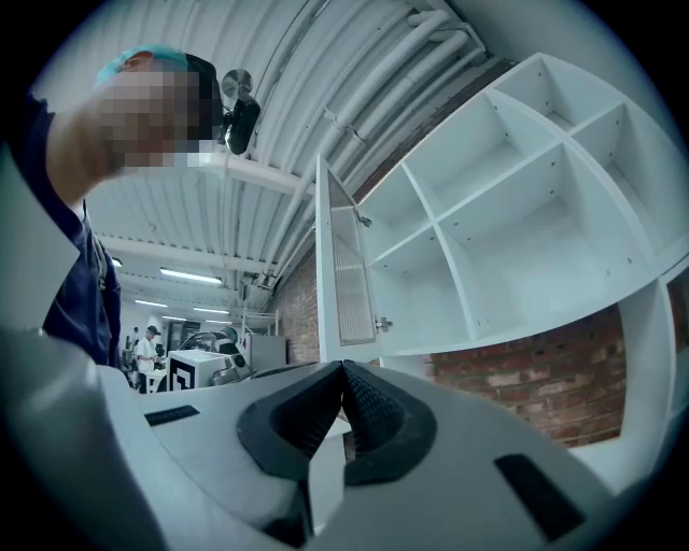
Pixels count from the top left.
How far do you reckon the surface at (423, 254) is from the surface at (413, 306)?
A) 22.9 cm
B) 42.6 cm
A)

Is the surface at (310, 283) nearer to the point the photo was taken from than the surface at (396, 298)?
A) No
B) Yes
A)

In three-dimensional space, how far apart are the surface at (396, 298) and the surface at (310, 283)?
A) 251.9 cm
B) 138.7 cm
B)

